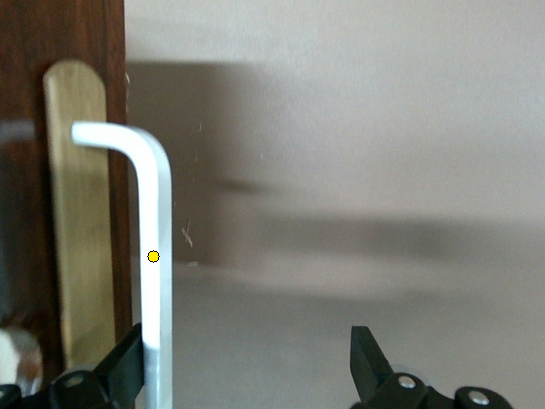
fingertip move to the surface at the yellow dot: Left 34 millimetres; up 49 millimetres; back 40 millimetres
